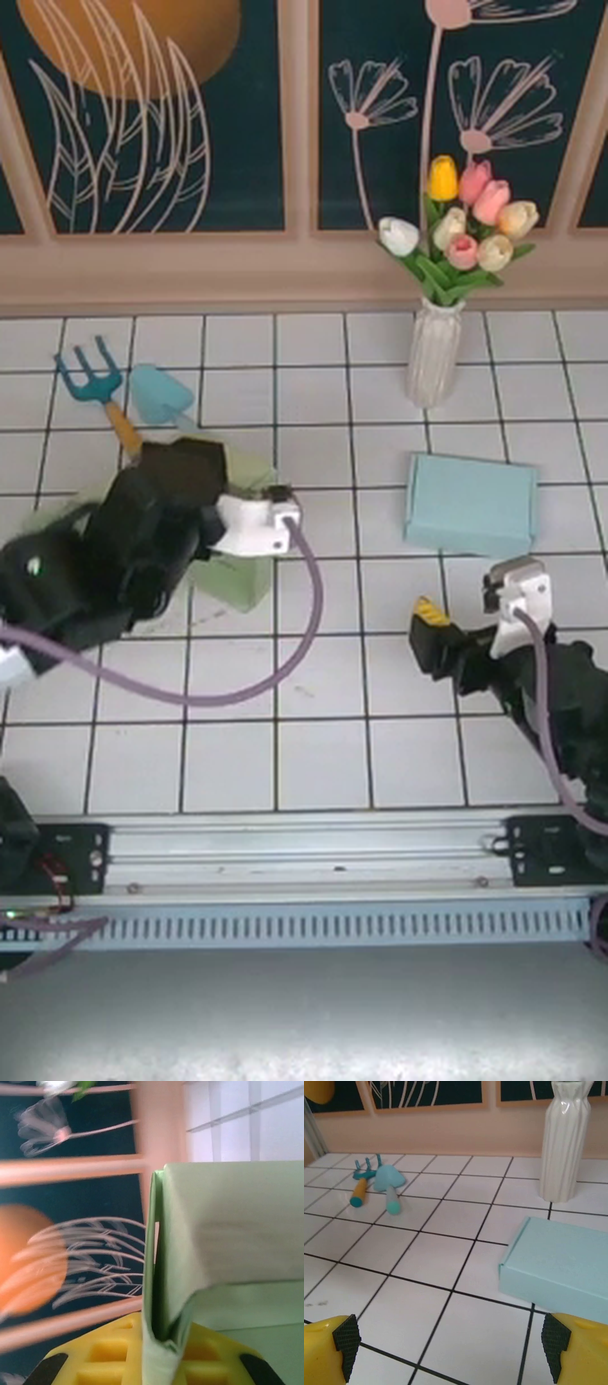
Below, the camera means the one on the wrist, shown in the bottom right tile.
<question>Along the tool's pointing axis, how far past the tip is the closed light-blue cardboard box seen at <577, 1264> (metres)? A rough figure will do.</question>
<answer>0.16 m along the approach axis.</answer>
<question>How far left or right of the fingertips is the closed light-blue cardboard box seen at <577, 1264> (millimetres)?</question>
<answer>Probably 143 mm right.</answer>
